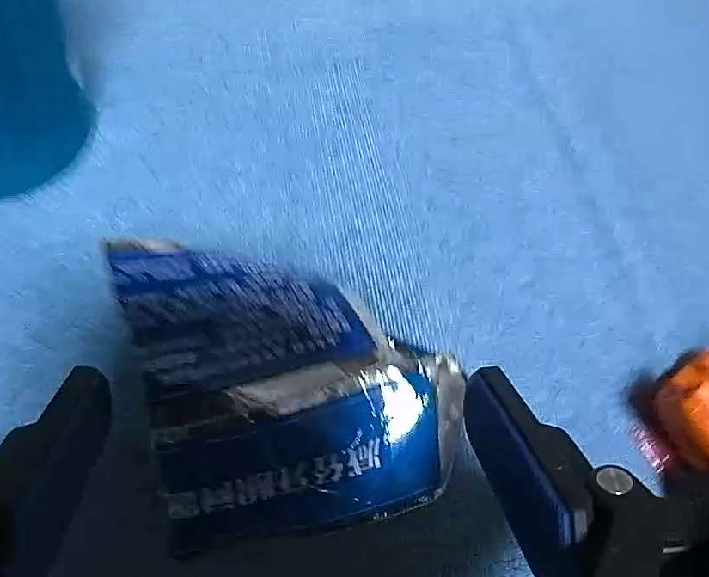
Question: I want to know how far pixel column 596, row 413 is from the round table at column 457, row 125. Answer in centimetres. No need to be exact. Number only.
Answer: 12

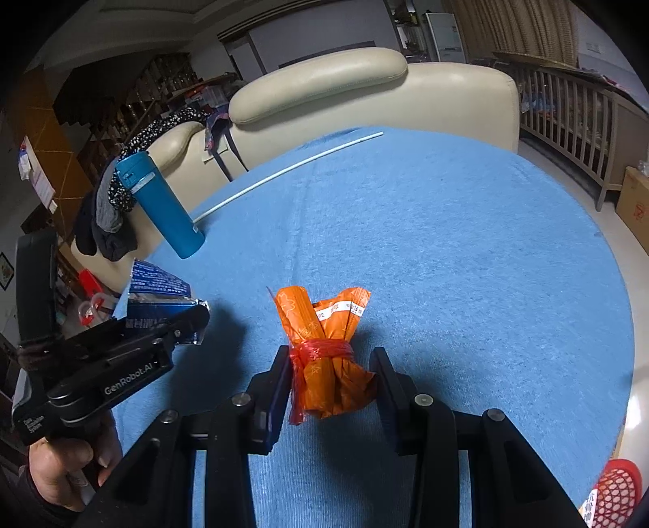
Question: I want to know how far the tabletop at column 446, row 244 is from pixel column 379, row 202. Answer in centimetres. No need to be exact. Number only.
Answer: 13

